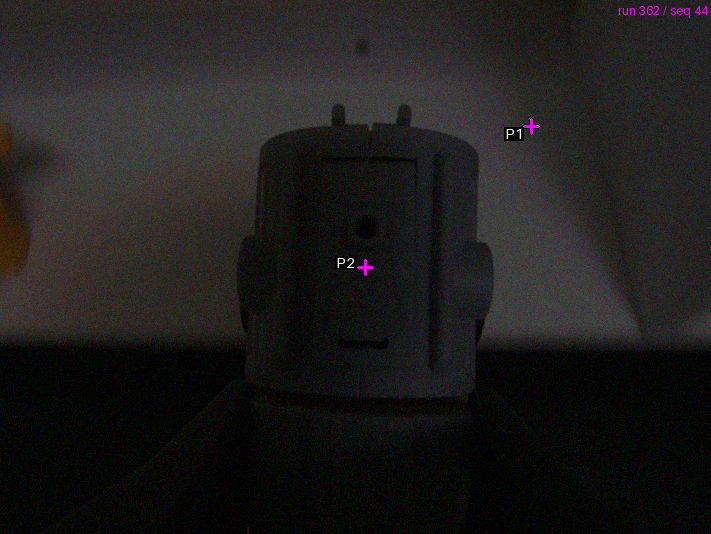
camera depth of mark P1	23.1cm
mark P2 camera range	8.1cm
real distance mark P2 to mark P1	18.3cm
